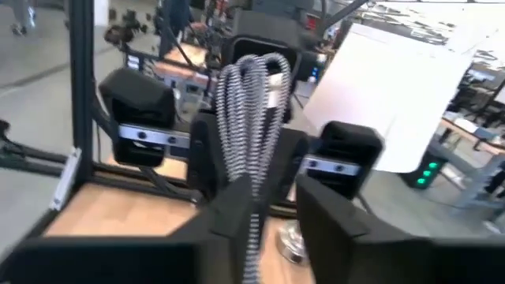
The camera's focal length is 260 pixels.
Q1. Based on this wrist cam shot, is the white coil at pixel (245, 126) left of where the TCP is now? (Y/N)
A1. Y

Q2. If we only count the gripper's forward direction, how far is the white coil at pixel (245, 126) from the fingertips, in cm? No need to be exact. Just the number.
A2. 5

